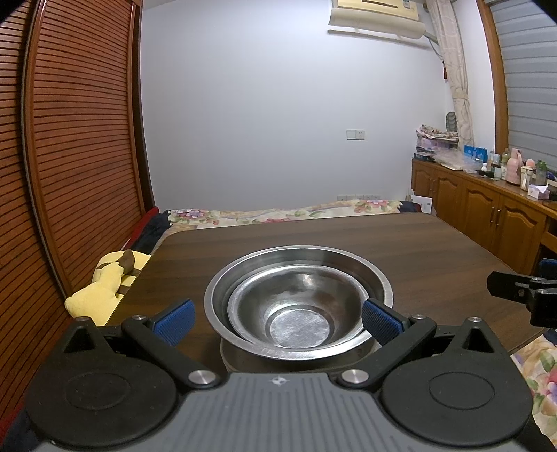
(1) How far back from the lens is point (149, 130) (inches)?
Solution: Point (149, 130) sits about 77.6 in away.
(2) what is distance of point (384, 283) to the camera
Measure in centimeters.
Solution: About 22.4 cm.
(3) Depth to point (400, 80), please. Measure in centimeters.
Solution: Close to 186.8 cm.
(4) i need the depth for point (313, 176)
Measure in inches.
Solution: 88.0 in or so.
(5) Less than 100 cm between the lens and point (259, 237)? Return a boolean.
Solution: true
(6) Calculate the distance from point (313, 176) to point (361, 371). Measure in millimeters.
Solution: 2278 mm or so.
